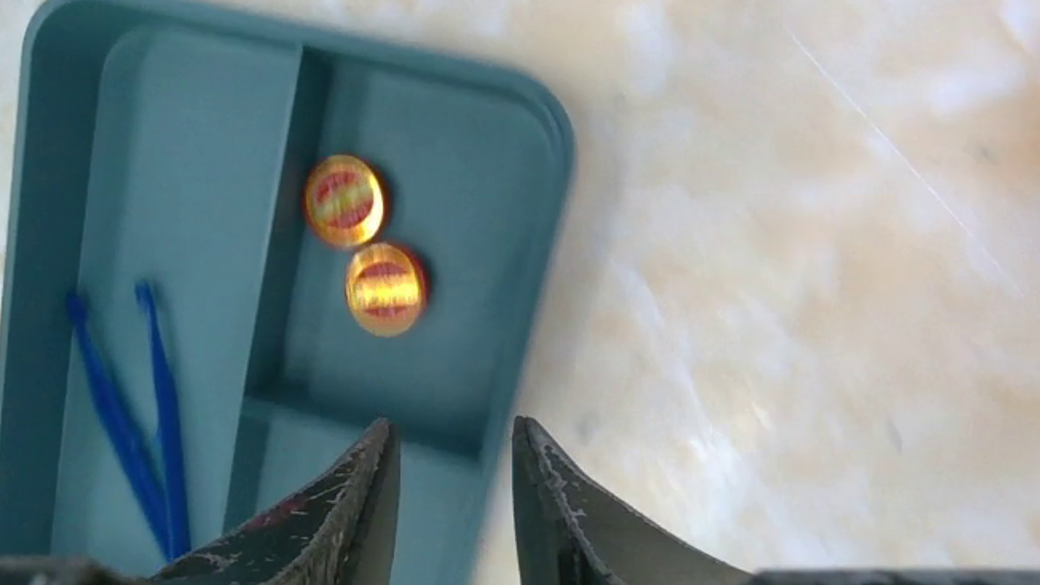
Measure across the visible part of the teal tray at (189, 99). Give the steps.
True span ~ 15.6 cm
Opposite edges: (4, 282), (511, 408)
Span in the image = sqrt((511 - 4)**2 + (408 - 282)**2) = 522 px
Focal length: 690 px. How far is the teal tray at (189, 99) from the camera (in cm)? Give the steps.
Distance = focal length * true span / span in the image = 690 * 15.6 / 522 = 20.6 cm
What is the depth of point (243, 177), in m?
0.215
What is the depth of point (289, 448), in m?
0.228
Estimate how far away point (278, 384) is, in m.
0.224
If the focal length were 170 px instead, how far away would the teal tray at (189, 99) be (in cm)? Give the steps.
Distance = focal length * true span / span in the image = 170 * 15.6 / 522 = 5.1 cm
